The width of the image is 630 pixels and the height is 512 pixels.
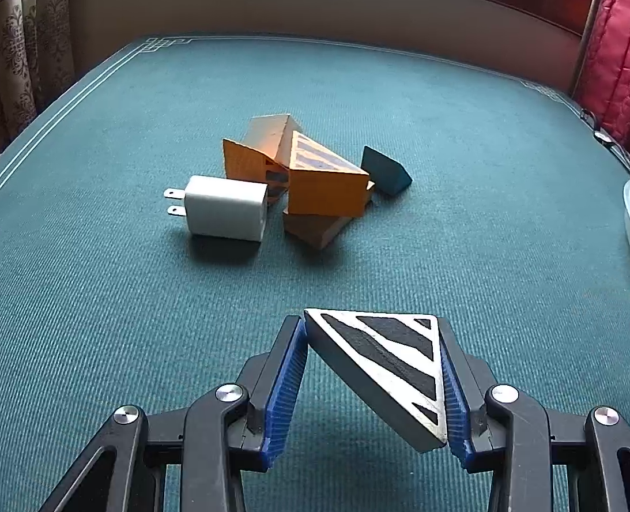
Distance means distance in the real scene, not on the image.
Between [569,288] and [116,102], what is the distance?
43.1 centimetres

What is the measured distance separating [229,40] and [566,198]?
1.614 feet

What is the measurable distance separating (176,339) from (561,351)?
201mm

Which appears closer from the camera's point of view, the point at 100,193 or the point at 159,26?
the point at 100,193

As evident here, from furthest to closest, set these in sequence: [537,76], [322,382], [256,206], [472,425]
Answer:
1. [537,76]
2. [256,206]
3. [322,382]
4. [472,425]

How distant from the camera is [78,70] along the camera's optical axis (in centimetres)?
54.2

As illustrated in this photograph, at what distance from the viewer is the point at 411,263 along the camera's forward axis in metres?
0.195

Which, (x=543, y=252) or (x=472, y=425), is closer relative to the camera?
(x=472, y=425)

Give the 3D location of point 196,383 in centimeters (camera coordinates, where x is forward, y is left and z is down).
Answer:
(14.1, 5.2, 5.5)

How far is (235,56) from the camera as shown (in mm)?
400

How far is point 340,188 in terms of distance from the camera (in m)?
0.180

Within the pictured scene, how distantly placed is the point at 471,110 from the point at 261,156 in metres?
0.290

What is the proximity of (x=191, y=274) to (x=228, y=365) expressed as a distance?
0.055 meters

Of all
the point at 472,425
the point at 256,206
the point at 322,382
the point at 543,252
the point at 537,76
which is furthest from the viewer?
the point at 537,76

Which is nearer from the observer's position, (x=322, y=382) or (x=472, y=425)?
(x=472, y=425)

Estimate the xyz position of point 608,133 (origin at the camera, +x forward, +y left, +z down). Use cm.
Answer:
(40.3, -47.1, -19.5)

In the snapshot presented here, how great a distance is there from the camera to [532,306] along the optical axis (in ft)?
0.586

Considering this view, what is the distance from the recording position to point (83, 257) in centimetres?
17.7

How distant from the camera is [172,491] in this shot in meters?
0.106

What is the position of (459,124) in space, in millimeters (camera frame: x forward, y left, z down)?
(323, -146, -135)

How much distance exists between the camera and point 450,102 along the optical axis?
0.360 meters

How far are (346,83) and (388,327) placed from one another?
0.334 meters

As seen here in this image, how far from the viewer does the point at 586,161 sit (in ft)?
1.027
